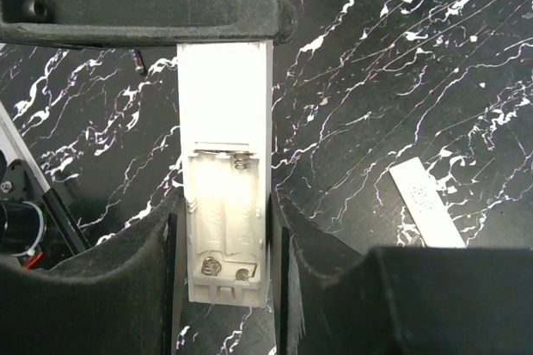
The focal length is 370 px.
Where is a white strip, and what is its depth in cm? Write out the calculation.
Position in the image: (412, 179)
Opposite edges: (412, 215), (441, 201)
Apparent size = √((441 − 412)² + (215 − 201)²) = 32 px
Physical size ≈ 2.8 cm
Depth = focal length × physical size ÷ apparent size = 370 × 2.8 ÷ 32 = 32.4 cm
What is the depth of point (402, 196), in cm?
34.2
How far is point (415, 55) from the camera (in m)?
0.371
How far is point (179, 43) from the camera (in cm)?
11.5
